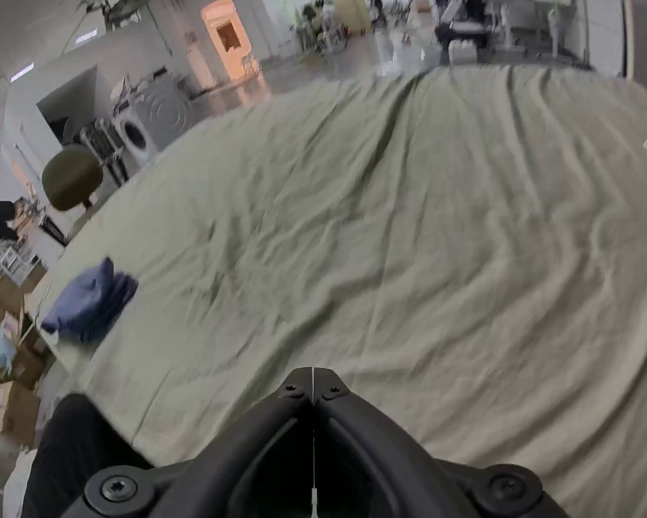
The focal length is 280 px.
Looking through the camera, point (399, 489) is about 1.9 inches away.
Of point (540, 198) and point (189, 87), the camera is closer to point (540, 198).
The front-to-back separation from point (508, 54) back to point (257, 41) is 123.8 inches.
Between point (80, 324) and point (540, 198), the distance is 29.3 inches.
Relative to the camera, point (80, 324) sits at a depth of 14.4 inches.
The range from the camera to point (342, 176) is 17.5 inches.
